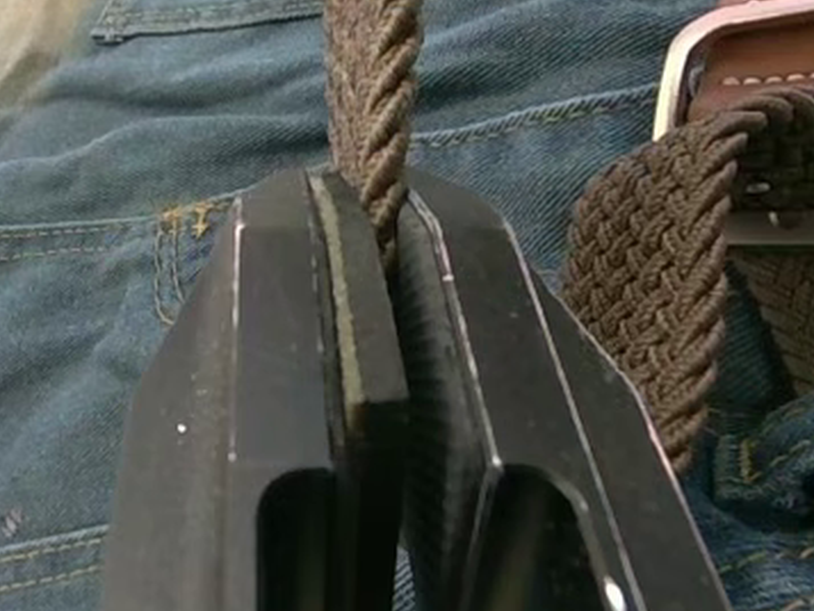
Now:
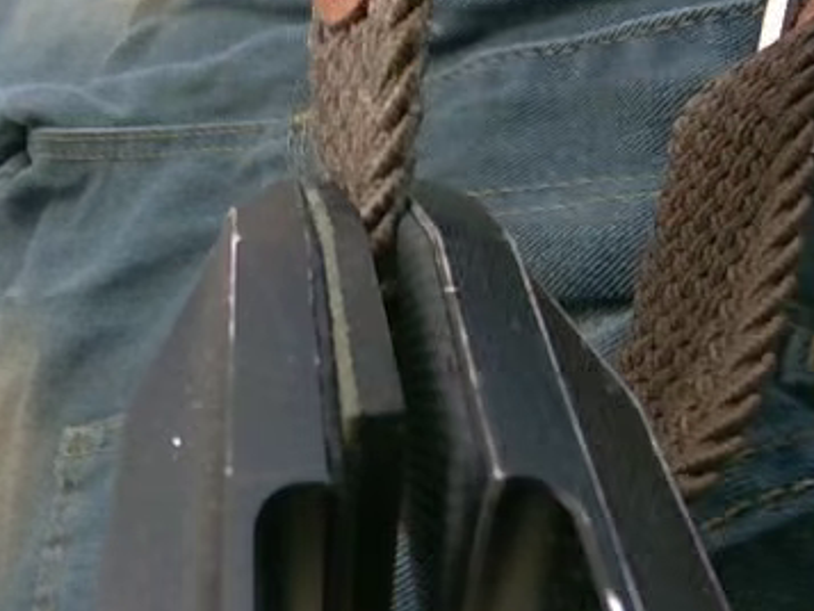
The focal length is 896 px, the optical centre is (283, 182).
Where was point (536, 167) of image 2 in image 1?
hidden
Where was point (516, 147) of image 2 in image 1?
hidden
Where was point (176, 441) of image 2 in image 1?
on the gripper
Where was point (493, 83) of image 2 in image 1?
hidden
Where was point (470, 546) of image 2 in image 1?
on the gripper
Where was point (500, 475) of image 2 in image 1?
on the gripper
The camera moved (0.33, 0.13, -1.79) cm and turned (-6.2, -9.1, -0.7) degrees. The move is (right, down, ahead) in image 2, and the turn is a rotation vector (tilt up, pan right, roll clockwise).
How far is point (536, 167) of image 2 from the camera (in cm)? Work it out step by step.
In image 1: hidden, so can't triangulate
Depth ≈ 19.6 cm
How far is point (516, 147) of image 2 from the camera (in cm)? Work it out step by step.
In image 1: hidden, so can't triangulate
Depth ≈ 20.2 cm
